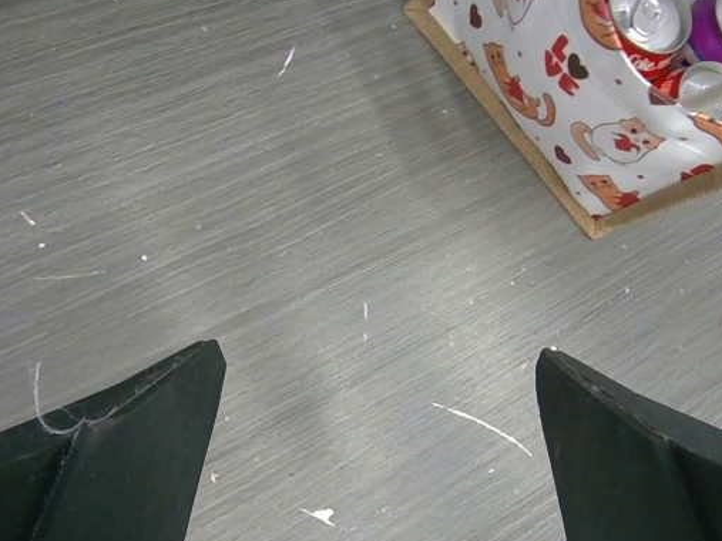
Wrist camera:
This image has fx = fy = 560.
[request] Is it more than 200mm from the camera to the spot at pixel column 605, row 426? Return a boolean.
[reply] false
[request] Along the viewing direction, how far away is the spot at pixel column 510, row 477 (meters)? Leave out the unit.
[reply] 0.358
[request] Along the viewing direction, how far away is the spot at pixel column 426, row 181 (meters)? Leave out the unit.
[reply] 0.381
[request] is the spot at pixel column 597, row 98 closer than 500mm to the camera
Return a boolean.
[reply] true
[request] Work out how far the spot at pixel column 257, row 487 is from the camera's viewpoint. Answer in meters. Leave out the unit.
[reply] 0.325
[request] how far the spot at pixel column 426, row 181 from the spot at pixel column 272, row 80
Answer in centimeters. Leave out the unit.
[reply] 12.1
